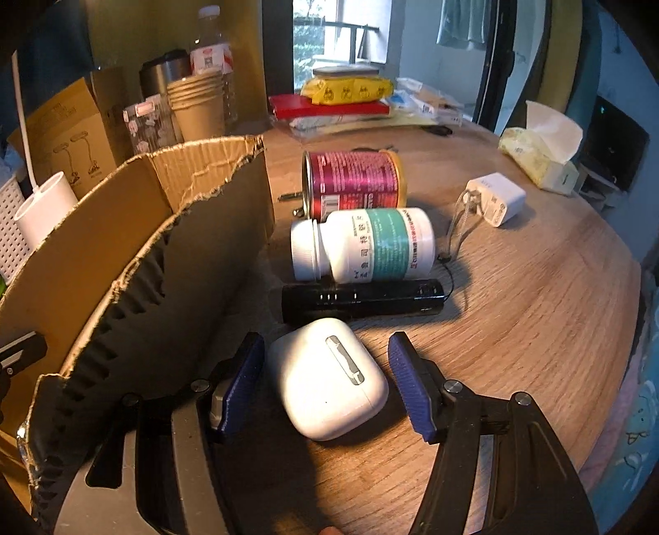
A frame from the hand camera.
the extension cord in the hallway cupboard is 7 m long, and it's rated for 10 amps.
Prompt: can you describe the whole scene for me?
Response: a gripper with dark jaws is reaching over a wooden table cluttered with everyday items, including a can, a bottle, a black cylinder and a tissue pack. an open cardboard box takes up the left side, with paper cups and a drink bottle behind it. a bright window or doorway is visible in the background.

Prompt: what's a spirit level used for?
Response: it's used to check whether a surface is perfectly horizontal or vertical.

Prompt: Camera distance of the white charger at pixel (494, 198)? Give it in inches.
Response: 7.1

Prompt: What's the 3D distance the white pill bottle at pixel (363, 243) to the red can at pixel (354, 181)? Give it in inches.
Response: 1.7

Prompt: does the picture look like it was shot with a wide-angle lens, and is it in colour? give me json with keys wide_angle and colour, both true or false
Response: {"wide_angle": true, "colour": true}

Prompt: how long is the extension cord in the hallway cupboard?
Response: 7 m

Prompt: What's the z-distance of the black flashlight at pixel (363, 301) from the camera? Give it in inches.
Response: 5.0

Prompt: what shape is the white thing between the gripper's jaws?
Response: it's a squarish block with smooth, rounded corners.

